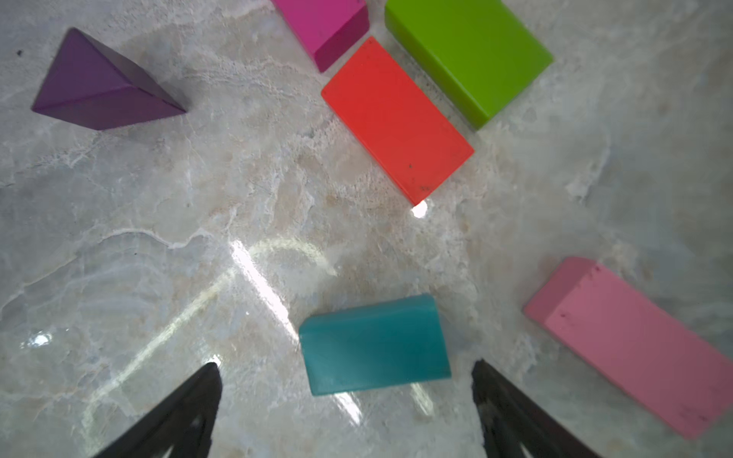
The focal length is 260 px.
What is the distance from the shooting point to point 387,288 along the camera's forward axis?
0.122 metres

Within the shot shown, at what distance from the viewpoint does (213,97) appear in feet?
0.438

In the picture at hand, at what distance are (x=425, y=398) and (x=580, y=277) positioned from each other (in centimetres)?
8.1

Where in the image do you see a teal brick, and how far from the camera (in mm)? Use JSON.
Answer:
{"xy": [374, 344], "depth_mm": 109}

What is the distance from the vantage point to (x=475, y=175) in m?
0.114

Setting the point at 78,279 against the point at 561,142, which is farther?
the point at 78,279

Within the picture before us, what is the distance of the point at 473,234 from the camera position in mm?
115

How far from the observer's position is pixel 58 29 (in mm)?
149

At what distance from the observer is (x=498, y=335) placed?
0.376 ft

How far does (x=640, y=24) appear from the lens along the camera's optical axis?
10.1 cm

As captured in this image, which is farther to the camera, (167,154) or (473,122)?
(167,154)

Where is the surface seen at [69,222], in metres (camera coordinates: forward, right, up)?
(0.152, -0.167, 0.004)

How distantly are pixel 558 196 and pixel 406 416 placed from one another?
116 millimetres

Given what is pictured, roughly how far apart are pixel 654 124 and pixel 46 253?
315 mm

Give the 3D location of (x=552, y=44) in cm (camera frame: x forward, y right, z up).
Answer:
(10.7, 8.4, 7.2)

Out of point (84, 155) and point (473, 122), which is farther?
point (84, 155)

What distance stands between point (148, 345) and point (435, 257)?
0.164m

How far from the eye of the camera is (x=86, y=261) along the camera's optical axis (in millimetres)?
151
